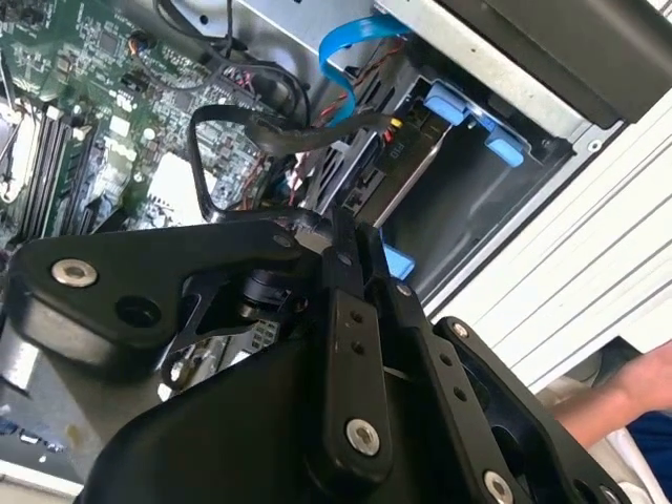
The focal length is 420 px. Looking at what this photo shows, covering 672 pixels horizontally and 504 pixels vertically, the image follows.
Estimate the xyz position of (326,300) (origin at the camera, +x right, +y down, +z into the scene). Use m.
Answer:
(-0.002, 0.012, 0.096)

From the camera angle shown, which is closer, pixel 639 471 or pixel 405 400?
pixel 405 400

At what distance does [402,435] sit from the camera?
7.9 cm

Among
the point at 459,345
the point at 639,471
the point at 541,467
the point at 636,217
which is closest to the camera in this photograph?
the point at 541,467

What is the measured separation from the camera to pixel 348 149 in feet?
0.700

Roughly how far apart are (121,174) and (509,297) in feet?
1.220

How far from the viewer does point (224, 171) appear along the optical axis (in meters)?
0.335

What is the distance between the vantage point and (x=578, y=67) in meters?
0.144

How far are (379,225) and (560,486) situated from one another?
0.142m

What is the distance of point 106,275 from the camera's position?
0.072m

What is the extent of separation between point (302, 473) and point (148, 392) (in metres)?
0.029

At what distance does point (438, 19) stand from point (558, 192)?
8.7 centimetres

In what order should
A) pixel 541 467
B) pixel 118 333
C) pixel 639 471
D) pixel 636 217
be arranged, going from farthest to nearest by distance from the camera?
pixel 639 471
pixel 636 217
pixel 541 467
pixel 118 333

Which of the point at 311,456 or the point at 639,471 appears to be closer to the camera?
the point at 311,456

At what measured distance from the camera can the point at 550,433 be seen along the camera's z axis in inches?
3.53

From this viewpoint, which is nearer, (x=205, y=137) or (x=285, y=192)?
(x=285, y=192)

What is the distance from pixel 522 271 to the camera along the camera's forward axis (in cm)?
39.1

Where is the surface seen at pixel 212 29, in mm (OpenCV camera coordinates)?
(-86, -155, 291)

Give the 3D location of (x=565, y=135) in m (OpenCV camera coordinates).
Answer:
(0.089, -0.044, 0.158)

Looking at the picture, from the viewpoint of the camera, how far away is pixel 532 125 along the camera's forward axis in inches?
6.63

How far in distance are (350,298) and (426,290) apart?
12.7cm

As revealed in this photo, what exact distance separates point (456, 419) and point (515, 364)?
0.432 meters

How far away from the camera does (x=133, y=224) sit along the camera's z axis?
366mm
